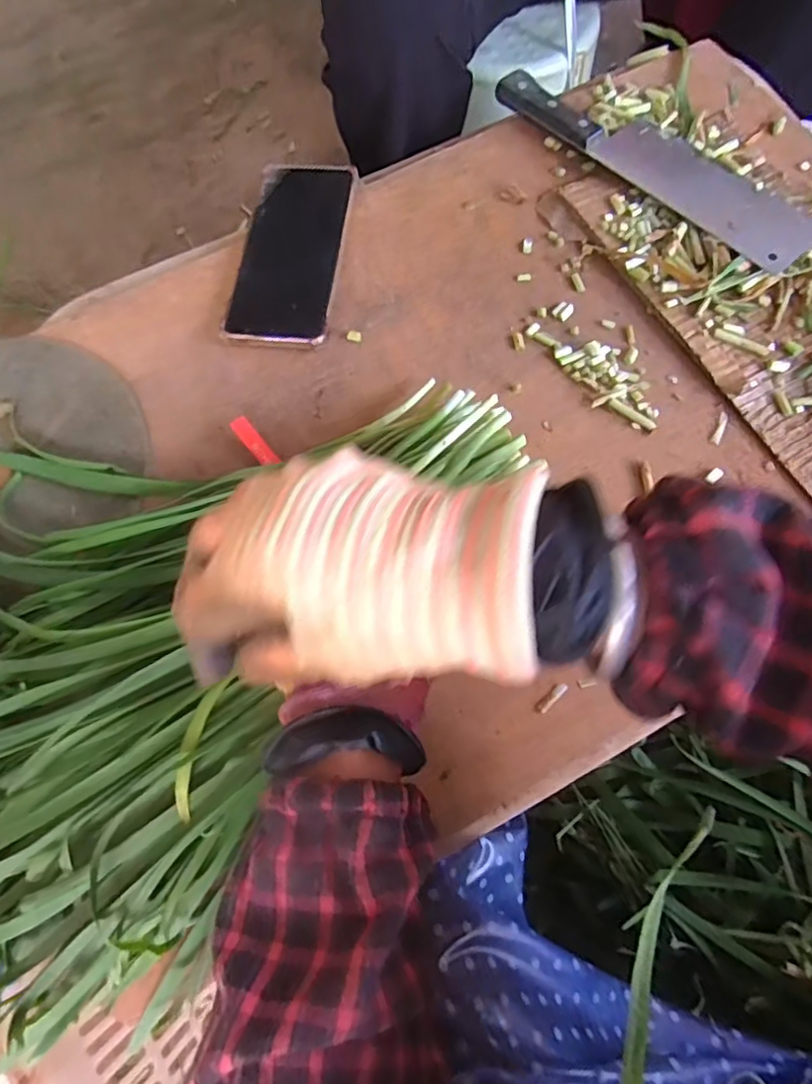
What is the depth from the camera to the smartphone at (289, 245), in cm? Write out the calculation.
Edges: (307, 166), (271, 343)
True size across the view: about 13.4 cm
Size in the image = sqrt((307 - 271)^2 + (343 - 166)^2) = 181 px
Focal length: about 610 px
Depth = focal length * true size / size in the image = 610 * 13.4 / 181 = 45.2 cm
